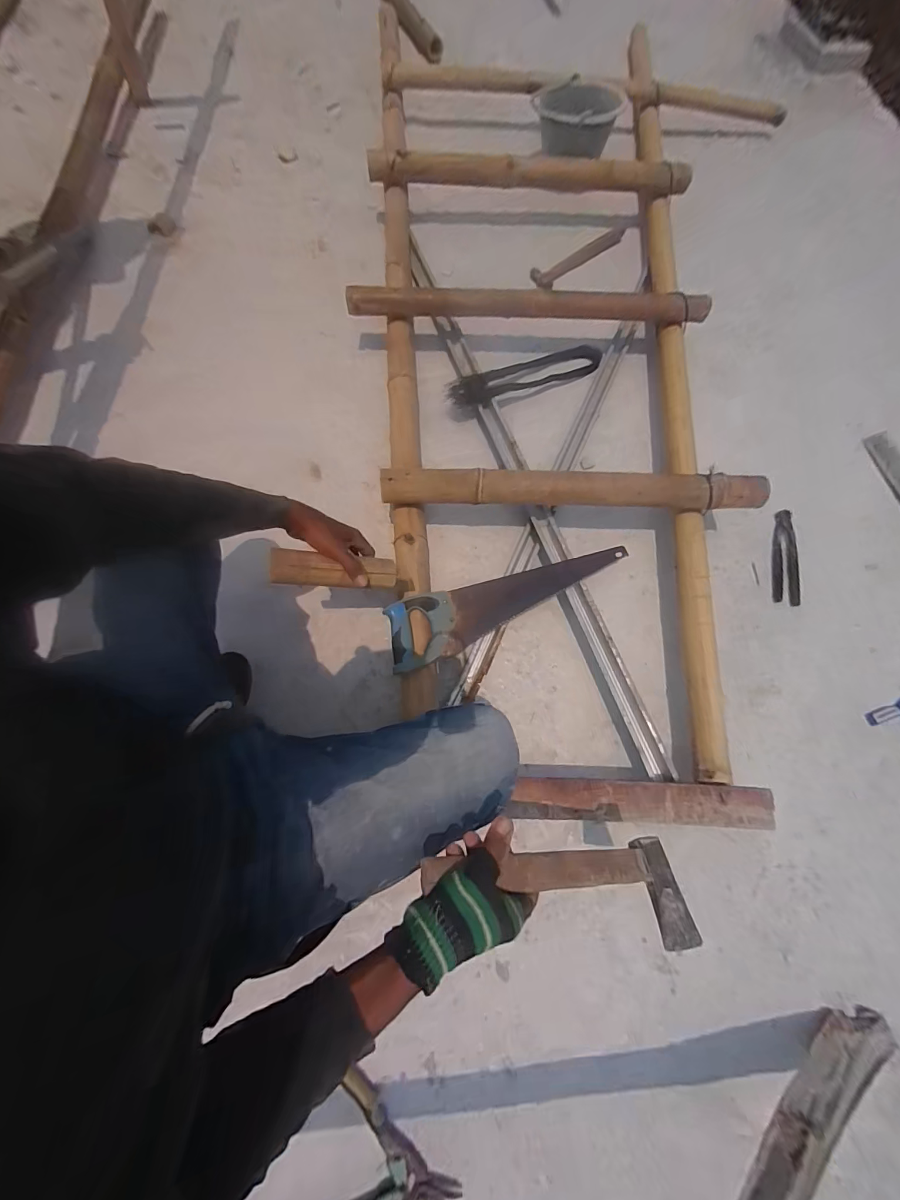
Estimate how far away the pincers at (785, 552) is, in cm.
88.4
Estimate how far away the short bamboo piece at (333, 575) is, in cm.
61.7
